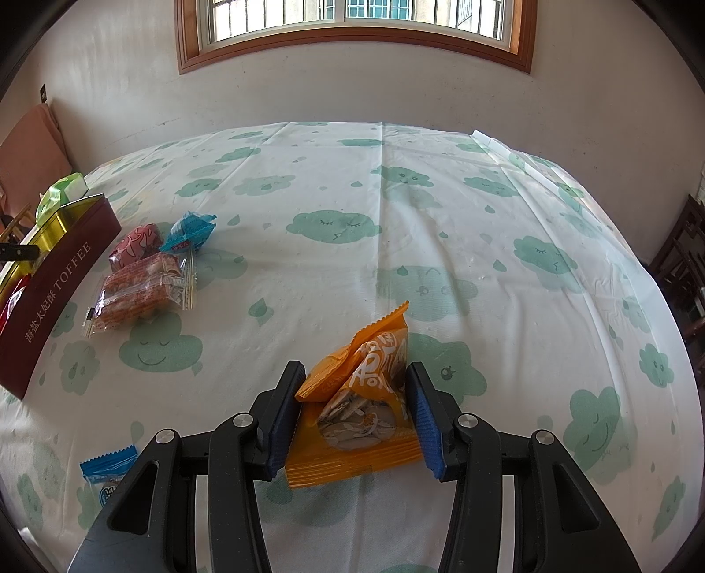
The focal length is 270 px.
Operator: From this vantage point, how far off is the point at x=385, y=199?
Robot: 237 mm
Operator: Is the camera more than 80 mm away from the point at x=448, y=280?
Robot: yes
Operator: How far back from the lens is the point at x=310, y=362?
Robot: 135 mm
Operator: Which one is less deep in the scene, the point at x=542, y=123 or the point at x=310, y=174?
Robot: the point at x=310, y=174
Operator: For this image, is the point at x=476, y=303 less than 100 mm away from the camera?
Robot: no
Operator: Depth of the point at x=528, y=274 from the viewer?
Robot: 179 mm
